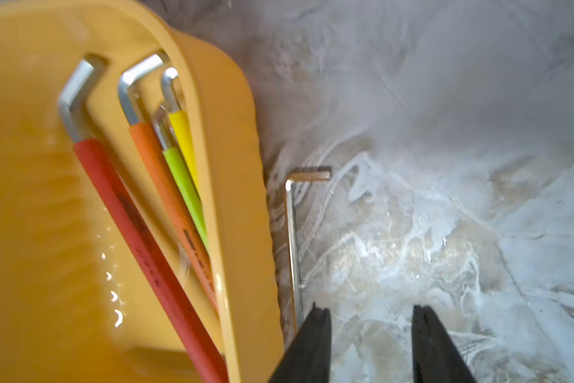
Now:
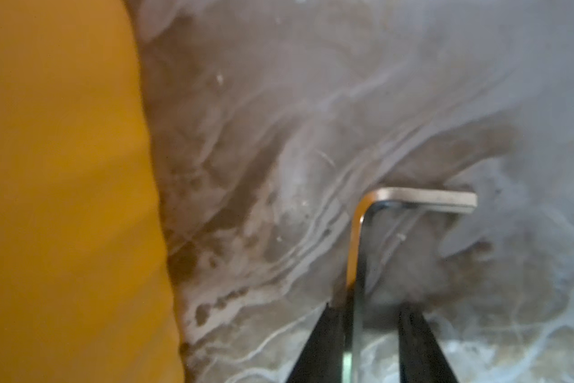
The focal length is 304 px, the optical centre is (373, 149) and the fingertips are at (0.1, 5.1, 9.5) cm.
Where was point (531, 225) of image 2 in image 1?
[387, 182]
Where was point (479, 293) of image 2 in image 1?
[370, 220]
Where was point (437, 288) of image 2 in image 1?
[351, 219]
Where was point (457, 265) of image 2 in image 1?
[358, 205]
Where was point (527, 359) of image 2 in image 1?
[401, 259]
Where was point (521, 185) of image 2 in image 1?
[378, 163]
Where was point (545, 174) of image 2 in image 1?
[387, 158]
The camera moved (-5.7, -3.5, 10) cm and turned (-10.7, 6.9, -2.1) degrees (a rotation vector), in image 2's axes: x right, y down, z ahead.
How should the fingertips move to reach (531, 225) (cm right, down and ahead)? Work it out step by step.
In image 1: (387, 182)
Lens distortion: small
Corrected for the turn = (387, 182) rotated by (10.7, -6.9, 2.1) degrees = (350, 125)
Shift in x = 350 - 531 = -181 px
Pixels from centre = 350 - 373 = -23 px
Depth = (focal length × move right - pixels from centre × move ahead) / shift = (304 × (-5.7) - (-23) × 10) / (-181) = (-1732.8 - (-230)) / (-181) = -1502.8 / (-181) = 8.3 cm
Right of the camera ≈ 4.3 cm
Down from the camera ≈ 1.9 cm
Offset = (right, down, depth) - fingertips = (4.3, 1.9, 8.3) - (0.1, 5.1, 9.5) = (4.2, -3.2, -1.2) cm
Would closing now pinch that exact spot? no
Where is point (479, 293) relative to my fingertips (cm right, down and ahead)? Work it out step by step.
In image 1: (370, 220)
Lens distortion: small
Corrected for the turn = (370, 220) rotated by (10.7, -6.9, 2.1) degrees = (332, 161)
Shift in x = 332 - 479 = -147 px
Pixels from centre = 332 - 373 = -41 px
Depth = (focal length × move right - pixels from centre × move ahead) / shift = (304 × (-5.7) - (-41) × 10) / (-147) = (-1732.8 - (-410)) / (-147) = -1322.8 / (-147) = 9.0 cm
Right of the camera ≈ 3.1 cm
Down from the camera ≈ 4.0 cm
Offset = (right, down, depth) - fingertips = (3.1, 4.0, 9.0) - (0.1, 5.1, 9.5) = (3.0, -1.1, -0.5) cm
Would closing now pinch that exact spot? maybe
